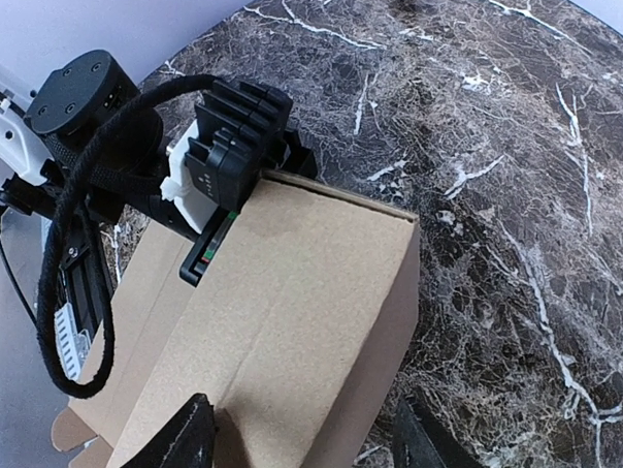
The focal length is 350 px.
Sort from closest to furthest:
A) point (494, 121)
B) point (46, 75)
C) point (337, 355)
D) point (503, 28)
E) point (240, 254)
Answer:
point (337, 355)
point (240, 254)
point (494, 121)
point (503, 28)
point (46, 75)

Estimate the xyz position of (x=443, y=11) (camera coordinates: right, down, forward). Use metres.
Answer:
(0.170, -0.284, 0.371)

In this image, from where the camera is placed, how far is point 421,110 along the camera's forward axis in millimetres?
327

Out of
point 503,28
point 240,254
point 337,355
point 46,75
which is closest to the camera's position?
point 337,355

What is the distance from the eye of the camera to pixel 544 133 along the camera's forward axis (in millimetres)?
278

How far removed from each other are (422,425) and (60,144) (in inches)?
7.27

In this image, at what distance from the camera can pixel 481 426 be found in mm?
215

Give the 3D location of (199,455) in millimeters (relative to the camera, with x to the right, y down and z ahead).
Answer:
(-30, 59, 79)

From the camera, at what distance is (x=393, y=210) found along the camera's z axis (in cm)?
11.0

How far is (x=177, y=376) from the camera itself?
0.105 meters

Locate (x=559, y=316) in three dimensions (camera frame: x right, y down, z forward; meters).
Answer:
(0.194, 0.064, 0.224)

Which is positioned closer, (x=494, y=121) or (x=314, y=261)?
(x=314, y=261)

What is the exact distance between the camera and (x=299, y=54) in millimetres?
411

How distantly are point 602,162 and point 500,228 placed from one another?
5.27 inches

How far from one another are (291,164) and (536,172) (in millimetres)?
232

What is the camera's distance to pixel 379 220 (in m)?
0.109

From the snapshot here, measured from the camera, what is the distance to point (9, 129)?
16.6 centimetres

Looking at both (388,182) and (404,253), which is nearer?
(404,253)

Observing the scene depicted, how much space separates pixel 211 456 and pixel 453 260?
0.234 meters

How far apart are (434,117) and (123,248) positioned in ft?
1.232

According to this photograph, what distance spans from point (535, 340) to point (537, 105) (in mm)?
226

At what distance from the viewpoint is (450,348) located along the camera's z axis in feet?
0.803

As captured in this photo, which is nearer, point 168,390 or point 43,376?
point 168,390
